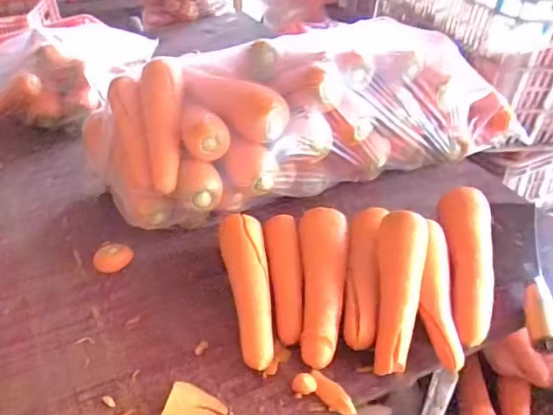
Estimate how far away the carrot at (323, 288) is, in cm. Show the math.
Edges: (323, 207), (323, 369)
Physical size: about 19.3 cm
Size in the image = 369 - 207 = 162 px
Focal length: about 520 px
Distance from the camera = focal length * physical size / size in the image = 520 * 19.3 / 162 = 62.0 cm
